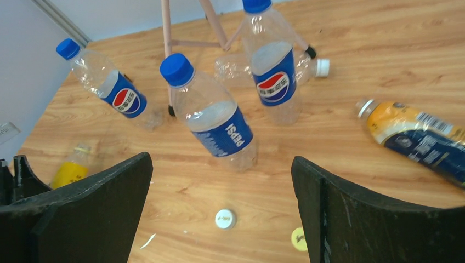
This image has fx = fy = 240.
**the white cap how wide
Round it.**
About 3 cm, judging by the image.

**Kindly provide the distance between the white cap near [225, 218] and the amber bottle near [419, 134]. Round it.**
28 cm

